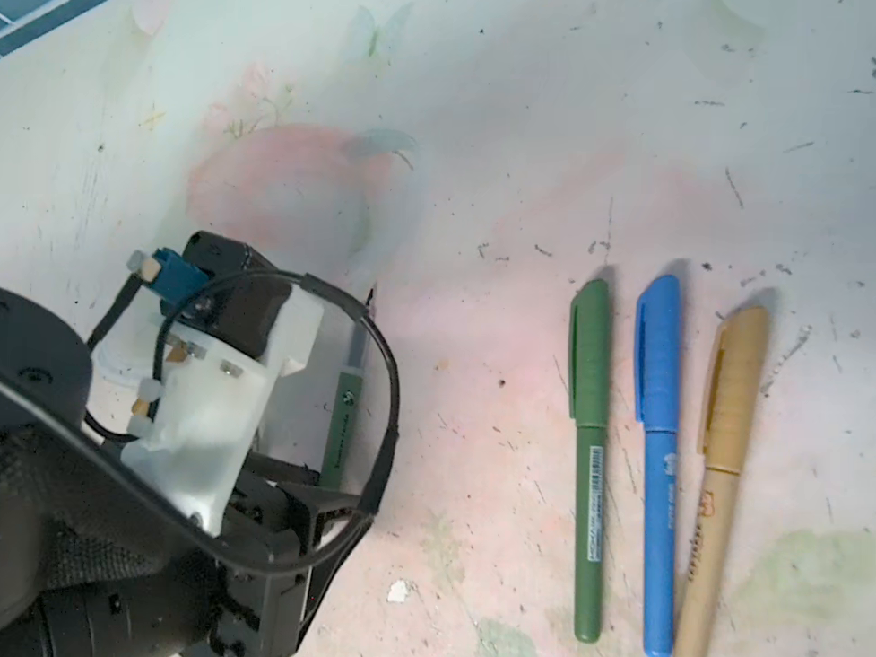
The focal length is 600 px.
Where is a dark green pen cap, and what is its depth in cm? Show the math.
Pixel: (589, 310)
Edges: (587, 424), (591, 280)
Apparent size = √((591 - 587)² + (424 - 280)²) = 144 px
Physical size ≈ 5.7 cm
Distance = focal length × physical size / apparent size = 600 × 5.7 / 144 = 23.8 cm
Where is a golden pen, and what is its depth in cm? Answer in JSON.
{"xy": [739, 352], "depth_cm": 22.5}
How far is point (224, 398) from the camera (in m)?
0.192
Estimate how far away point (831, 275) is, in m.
0.223
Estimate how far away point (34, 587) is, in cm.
14.1
